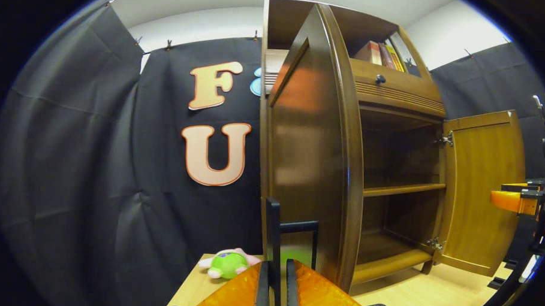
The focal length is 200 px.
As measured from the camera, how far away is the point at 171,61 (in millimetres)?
687

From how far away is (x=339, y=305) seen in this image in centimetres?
6.1

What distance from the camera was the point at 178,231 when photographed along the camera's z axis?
637 mm

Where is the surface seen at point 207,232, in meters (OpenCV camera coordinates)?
(-0.254, 0.340, 0.651)

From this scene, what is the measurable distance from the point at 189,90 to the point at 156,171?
15.18 inches

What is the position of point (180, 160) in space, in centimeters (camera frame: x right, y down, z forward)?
(-34.7, 2.6, 66.8)

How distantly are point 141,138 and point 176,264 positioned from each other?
63.0 cm

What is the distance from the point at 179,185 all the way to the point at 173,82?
19.08 inches

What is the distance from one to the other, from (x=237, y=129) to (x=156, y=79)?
1.551 feet

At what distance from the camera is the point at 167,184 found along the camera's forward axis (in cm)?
65.3

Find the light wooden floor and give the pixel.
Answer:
(431,303)

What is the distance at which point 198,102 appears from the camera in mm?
683

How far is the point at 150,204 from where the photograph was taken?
2.079 ft

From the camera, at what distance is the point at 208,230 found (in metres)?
0.651

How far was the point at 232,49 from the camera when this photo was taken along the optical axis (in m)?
0.723
